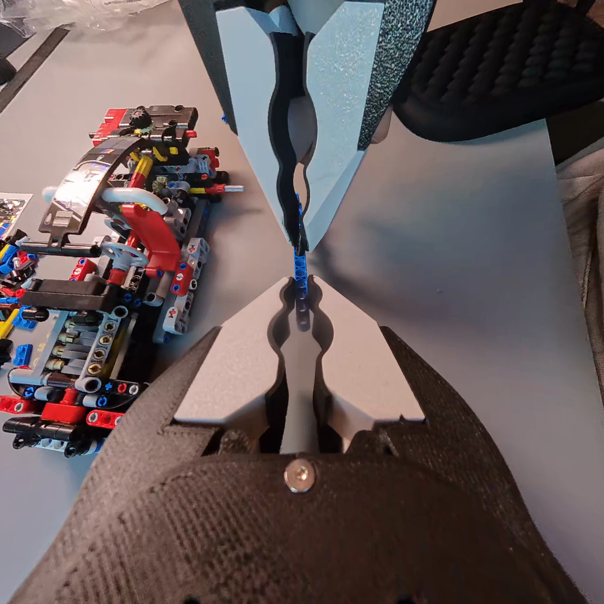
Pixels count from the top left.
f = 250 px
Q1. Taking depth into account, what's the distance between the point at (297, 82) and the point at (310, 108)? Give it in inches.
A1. 1.3 in or so.

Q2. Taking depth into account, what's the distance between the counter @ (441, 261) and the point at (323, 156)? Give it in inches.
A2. 4.4 in or so.

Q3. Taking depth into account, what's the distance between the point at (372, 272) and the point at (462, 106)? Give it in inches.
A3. 6.0 in or so.

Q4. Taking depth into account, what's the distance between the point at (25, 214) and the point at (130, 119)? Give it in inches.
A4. 6.4 in or so.

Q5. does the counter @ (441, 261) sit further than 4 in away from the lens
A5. yes

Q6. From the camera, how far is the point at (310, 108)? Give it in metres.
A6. Approximately 0.146 m.

